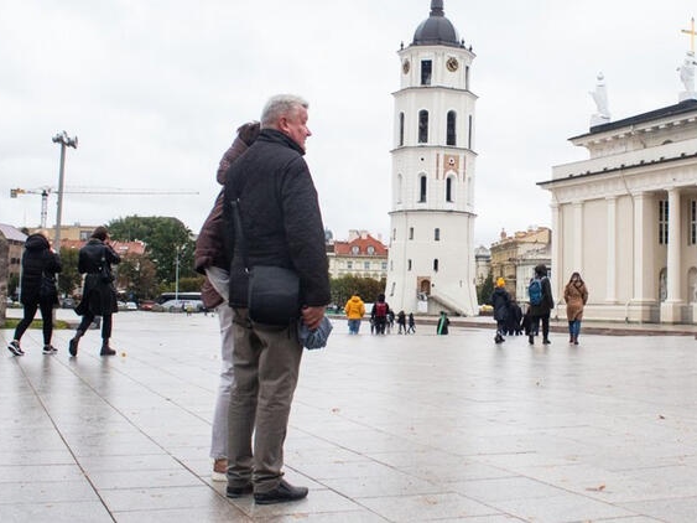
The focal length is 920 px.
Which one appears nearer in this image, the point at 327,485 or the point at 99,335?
the point at 327,485

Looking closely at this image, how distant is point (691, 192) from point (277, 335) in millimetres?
54528

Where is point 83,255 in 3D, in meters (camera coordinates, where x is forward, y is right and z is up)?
(14.22, -4.11, 0.09)

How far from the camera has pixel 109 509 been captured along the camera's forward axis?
4624 millimetres

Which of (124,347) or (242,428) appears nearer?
(242,428)

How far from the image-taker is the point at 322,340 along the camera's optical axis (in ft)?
16.6

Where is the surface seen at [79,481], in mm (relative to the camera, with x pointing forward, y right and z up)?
(5292, -1551, -1269)

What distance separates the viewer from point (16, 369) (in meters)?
11.8

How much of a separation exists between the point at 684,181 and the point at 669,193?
1.57m

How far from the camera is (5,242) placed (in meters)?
21.0

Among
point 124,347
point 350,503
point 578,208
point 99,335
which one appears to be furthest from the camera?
point 578,208

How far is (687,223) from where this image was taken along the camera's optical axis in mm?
56015

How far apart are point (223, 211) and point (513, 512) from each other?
2.33 m

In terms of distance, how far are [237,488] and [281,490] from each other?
0.28m

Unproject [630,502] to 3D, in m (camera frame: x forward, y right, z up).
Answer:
(4.94, 1.52, -1.30)

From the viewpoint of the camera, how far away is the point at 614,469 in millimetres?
5892

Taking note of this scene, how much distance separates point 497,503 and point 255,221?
2007 mm

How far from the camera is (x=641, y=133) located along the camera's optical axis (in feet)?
200

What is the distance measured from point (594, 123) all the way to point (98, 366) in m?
59.5

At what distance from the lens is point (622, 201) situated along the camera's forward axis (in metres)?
57.9

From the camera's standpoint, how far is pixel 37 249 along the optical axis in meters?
14.5

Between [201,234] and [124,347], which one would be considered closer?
[201,234]

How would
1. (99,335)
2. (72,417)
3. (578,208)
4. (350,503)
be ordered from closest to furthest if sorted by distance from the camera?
1. (350,503)
2. (72,417)
3. (99,335)
4. (578,208)
